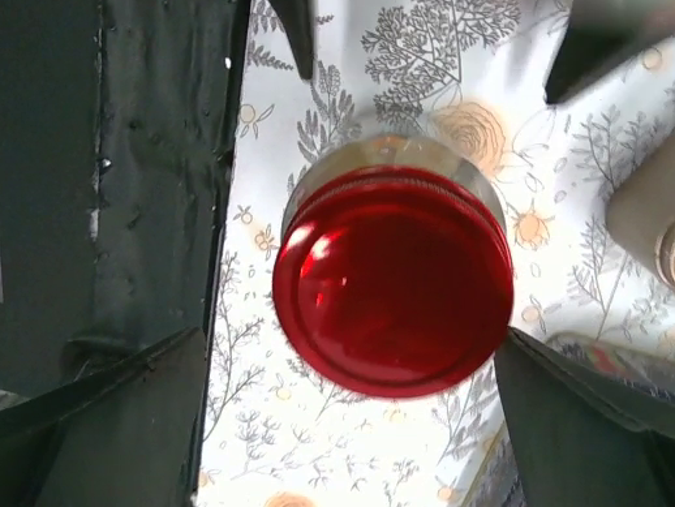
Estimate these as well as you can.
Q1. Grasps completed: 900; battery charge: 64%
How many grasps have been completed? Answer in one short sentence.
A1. 900 grasps have been completed.

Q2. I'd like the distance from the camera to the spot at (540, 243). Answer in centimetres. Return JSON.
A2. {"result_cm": 25.5}

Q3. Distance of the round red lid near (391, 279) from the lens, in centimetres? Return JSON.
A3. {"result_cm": 12.3}

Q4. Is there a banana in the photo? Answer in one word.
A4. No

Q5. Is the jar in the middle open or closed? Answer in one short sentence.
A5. The jar is closed.

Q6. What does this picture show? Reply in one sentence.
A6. A jar with a shiny red lid stands on a white surface patterned with flowers and leaves, with dark gripper parts around the edges of the view.

